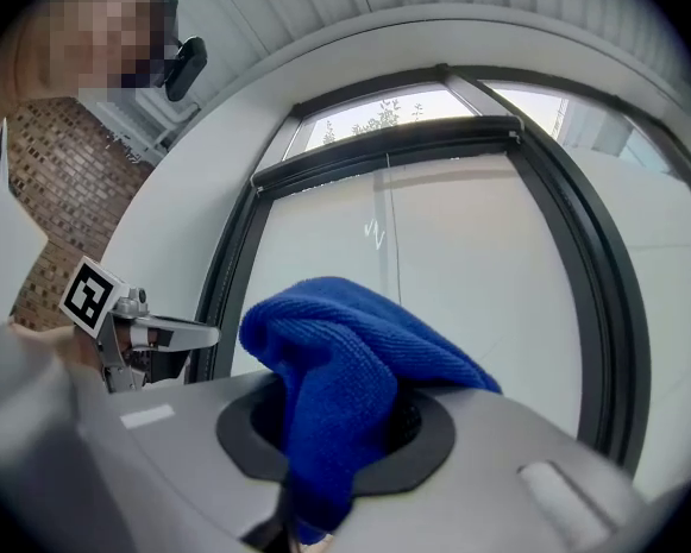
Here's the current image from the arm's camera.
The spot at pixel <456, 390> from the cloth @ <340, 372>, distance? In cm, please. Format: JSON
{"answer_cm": 5.1}
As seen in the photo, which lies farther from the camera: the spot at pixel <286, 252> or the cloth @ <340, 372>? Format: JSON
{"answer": "spot at pixel <286, 252>"}
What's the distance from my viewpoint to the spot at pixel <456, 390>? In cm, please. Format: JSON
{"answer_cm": 6.3}
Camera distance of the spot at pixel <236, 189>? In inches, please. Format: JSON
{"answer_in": 22.1}
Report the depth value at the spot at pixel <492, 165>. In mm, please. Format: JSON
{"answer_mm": 368}
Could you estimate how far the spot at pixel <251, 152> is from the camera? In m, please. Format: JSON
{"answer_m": 0.619}
